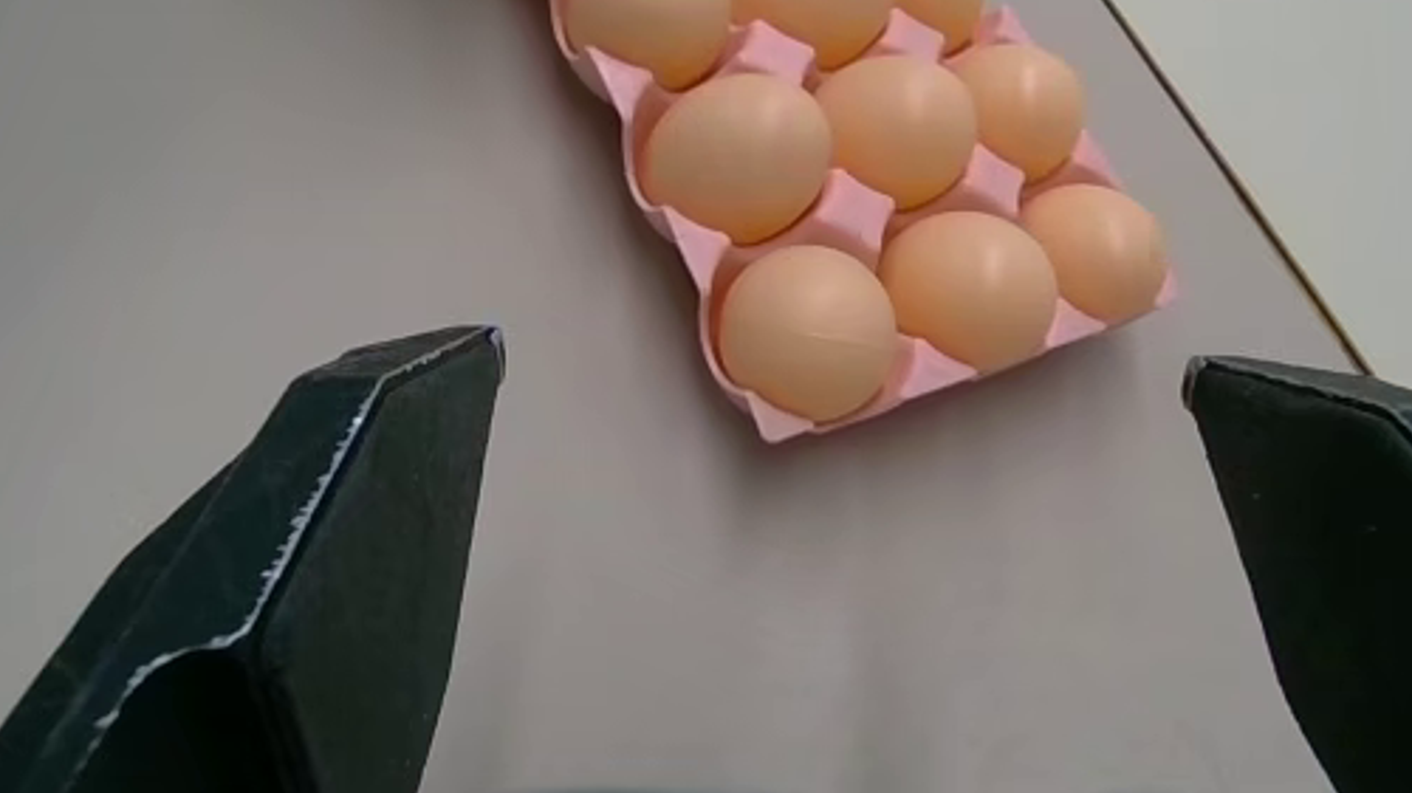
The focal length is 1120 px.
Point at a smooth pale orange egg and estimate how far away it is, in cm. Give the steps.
Position in the image: (972, 286)
Opposite edges: (891, 244), (1050, 323)
Apparent span = √((1050 − 891)² + (323 − 244)²) = 178 px
Actual span ≈ 4.1 cm
Depth = focal length × actual span ÷ apparent span = 1120 × 4.1 ÷ 178 = 25.8 cm
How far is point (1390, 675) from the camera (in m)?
0.07
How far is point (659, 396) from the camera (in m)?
0.25
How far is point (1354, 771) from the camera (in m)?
0.08
